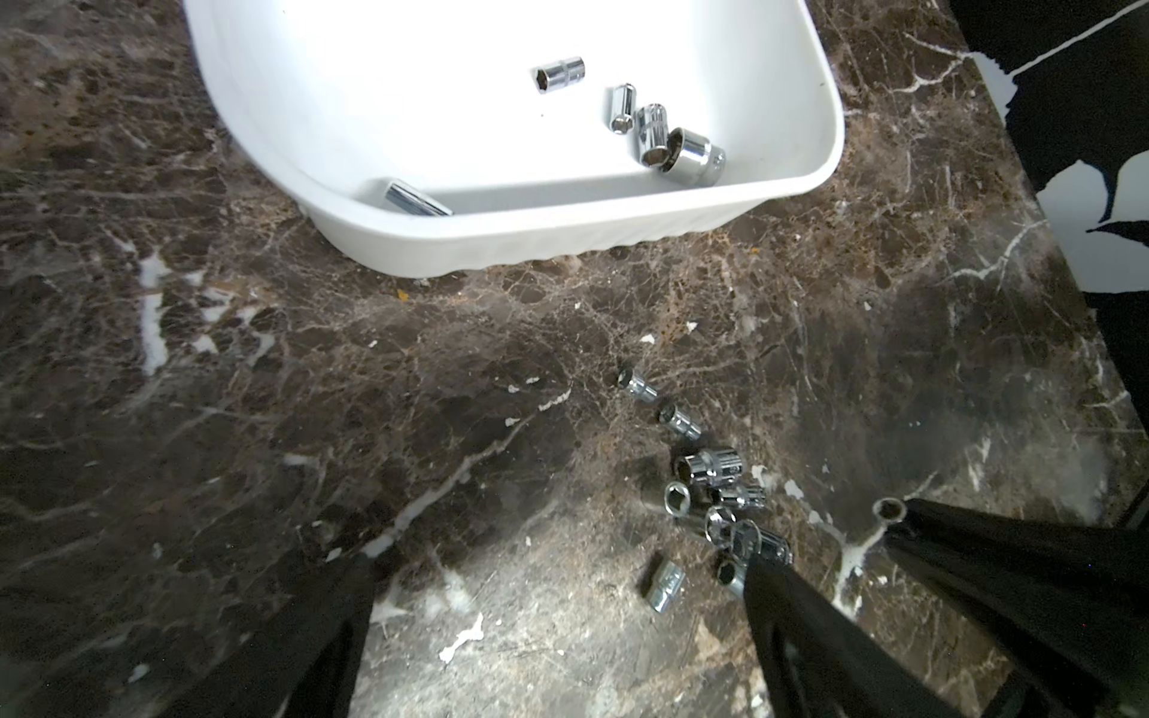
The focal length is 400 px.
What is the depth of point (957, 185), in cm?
34.8
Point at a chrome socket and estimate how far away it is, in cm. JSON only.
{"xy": [560, 73], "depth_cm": 20.3}
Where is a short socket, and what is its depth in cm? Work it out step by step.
Location: (696, 160)
Opposite edges: (668, 151), (722, 171)
Size in pixels = sqrt((722 - 668)^2 + (171 - 151)^2) = 58 px
Physical size ≈ 3.1 cm
Distance = focal length * physical size / size in pixels = 400 * 3.1 / 58 = 21.4 cm
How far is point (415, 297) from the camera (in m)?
0.167
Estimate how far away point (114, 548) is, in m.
0.121
